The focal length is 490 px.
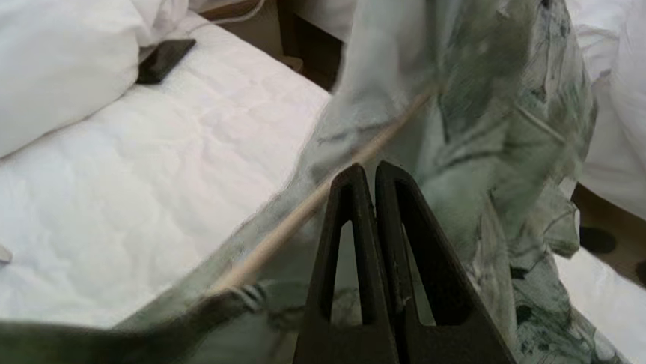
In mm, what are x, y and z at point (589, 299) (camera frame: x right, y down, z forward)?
(246, 108, 440)

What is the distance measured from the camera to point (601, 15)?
909mm

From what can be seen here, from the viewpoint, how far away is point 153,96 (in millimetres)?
841

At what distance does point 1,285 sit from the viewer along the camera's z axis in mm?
546

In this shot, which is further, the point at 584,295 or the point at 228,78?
the point at 228,78

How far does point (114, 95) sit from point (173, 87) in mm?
96

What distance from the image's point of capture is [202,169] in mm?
674

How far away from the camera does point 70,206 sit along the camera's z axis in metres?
0.64

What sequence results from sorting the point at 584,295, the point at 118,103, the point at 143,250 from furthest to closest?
the point at 118,103, the point at 143,250, the point at 584,295

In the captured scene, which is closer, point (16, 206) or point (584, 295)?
point (584, 295)

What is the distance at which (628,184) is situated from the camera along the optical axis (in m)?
0.92

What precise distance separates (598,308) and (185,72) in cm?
75.1

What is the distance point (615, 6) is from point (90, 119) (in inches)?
37.72

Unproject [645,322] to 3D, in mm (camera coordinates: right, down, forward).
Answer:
(284, 123, 416)

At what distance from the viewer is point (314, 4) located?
5.209ft

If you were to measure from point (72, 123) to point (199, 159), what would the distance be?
0.25 meters

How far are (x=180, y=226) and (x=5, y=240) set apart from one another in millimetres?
218

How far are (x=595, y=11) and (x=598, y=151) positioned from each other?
0.865 ft

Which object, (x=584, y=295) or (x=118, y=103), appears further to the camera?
(x=118, y=103)

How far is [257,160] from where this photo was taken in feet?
2.23

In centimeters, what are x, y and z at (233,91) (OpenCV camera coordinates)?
(-14.9, -15.1, 83.0)

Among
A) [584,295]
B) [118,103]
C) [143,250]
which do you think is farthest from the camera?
[118,103]

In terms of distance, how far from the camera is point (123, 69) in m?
0.81
